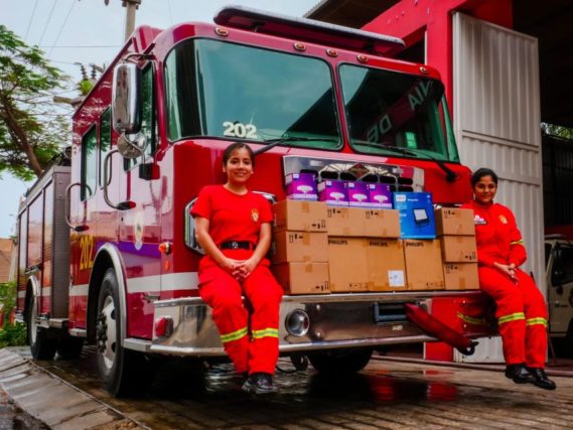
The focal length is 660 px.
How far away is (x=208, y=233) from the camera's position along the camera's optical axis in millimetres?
4141

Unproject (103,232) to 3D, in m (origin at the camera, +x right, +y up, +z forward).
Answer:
(-1.61, -0.15, 5.80)

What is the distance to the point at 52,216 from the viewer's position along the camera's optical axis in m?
7.97

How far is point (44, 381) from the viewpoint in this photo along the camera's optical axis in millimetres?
6830

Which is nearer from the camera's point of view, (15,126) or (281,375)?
(281,375)

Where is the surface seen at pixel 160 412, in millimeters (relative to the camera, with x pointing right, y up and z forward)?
(-877, -1376, 4601)

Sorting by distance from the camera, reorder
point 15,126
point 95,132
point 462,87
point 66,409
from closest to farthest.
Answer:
point 66,409, point 95,132, point 462,87, point 15,126

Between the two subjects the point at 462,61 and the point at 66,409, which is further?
the point at 462,61

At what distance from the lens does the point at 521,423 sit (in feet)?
12.7

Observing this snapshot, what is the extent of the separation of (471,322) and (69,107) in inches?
616

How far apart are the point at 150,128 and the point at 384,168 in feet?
5.53

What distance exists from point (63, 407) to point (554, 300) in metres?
8.53

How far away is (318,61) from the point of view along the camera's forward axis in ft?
16.3

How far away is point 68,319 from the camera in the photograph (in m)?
6.92

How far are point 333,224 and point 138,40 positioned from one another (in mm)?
2220

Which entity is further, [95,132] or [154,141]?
[95,132]

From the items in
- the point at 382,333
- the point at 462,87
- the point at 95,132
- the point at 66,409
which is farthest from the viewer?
the point at 462,87

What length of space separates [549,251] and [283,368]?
588 centimetres

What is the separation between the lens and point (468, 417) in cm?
410

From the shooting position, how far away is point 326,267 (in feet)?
13.6

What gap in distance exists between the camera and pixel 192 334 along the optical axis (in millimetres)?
3886

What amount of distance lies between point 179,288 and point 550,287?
28.5 feet

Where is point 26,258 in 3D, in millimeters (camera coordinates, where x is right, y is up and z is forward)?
(-3928, -655, 10010)
